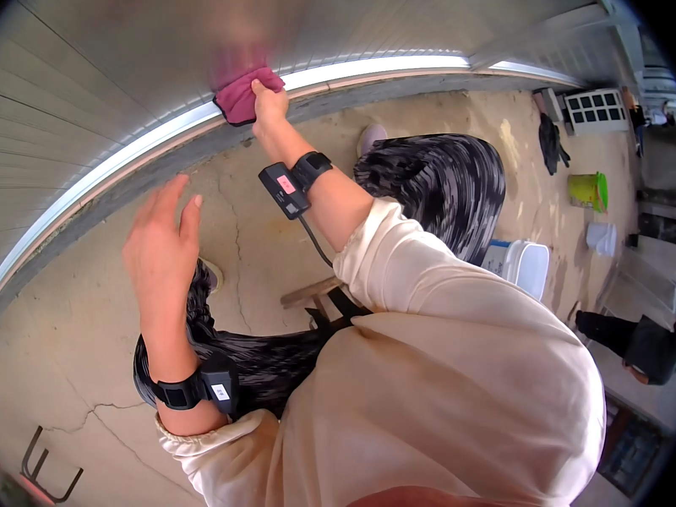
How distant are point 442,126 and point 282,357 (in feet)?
2.893

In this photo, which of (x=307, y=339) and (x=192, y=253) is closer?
(x=192, y=253)

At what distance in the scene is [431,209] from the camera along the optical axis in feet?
1.245

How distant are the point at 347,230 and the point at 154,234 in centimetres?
21.0

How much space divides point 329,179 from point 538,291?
36.13 inches

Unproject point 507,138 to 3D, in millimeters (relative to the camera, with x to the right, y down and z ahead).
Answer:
(786, -520, 916)

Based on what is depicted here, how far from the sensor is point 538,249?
0.871 m

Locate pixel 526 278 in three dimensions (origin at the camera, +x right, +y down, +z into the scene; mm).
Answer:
(724, 92, 798)

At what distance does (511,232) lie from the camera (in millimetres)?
1006

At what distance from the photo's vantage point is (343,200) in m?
0.305

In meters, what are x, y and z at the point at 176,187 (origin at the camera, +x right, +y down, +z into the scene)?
(-0.152, -0.064, 0.207)

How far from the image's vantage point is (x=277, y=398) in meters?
0.350

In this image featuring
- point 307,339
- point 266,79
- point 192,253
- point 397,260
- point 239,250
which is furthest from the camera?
point 239,250

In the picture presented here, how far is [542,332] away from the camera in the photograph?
0.438 ft

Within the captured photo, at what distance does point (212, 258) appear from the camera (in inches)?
26.24

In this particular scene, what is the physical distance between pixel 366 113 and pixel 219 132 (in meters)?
0.463

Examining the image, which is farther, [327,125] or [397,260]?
[327,125]

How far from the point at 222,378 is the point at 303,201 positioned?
0.216 metres

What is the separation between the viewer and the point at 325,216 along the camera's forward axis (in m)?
0.317

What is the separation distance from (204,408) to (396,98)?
3.000 ft

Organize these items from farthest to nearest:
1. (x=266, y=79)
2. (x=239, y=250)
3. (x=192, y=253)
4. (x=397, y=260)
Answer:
(x=239, y=250) → (x=266, y=79) → (x=397, y=260) → (x=192, y=253)

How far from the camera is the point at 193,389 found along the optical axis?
0.677 ft
